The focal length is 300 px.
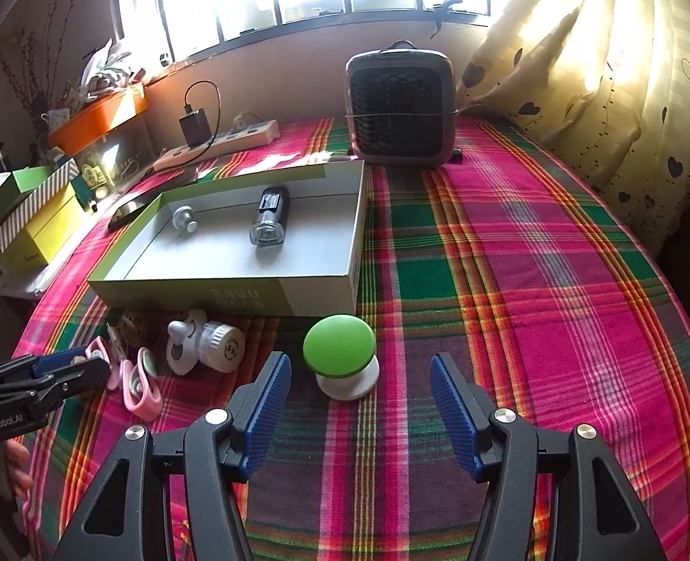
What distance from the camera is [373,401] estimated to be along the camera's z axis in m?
0.14

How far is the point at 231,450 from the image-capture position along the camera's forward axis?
2.65 inches

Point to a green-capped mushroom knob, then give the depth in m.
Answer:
[340,347], 0.130 m

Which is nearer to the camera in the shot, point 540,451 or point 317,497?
point 540,451

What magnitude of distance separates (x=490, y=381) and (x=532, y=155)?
0.35 m

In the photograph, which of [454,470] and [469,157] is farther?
[469,157]

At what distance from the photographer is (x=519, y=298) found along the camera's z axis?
16.8 centimetres

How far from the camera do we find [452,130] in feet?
0.86

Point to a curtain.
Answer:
(624, 72)

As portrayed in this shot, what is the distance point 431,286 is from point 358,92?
21.5 centimetres

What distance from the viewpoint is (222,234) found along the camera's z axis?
10.30 inches

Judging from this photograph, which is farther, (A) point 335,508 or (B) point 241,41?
(B) point 241,41

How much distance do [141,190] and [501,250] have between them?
1.890ft

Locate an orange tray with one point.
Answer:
[98, 117]

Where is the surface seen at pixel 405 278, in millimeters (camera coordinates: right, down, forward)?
(40, -1, 193)

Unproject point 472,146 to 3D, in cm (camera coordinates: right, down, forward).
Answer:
(17.4, -18.7, 35.3)

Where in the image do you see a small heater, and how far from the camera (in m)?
(401,105), 0.255 m

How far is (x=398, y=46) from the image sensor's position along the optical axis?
263 mm

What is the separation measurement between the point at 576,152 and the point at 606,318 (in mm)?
545

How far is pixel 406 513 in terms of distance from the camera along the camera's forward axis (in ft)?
0.32

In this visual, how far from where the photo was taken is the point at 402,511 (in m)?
0.10
